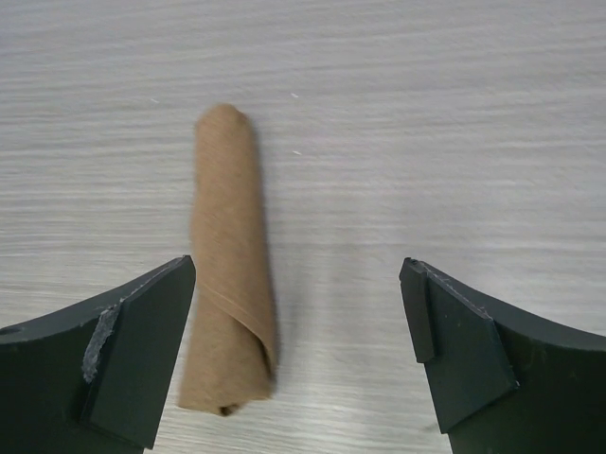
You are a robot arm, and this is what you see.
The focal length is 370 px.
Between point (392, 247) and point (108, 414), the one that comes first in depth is point (108, 414).
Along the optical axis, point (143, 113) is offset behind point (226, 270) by 12 cm.
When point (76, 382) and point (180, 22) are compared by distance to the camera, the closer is point (76, 382).
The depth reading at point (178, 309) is 13 cm.
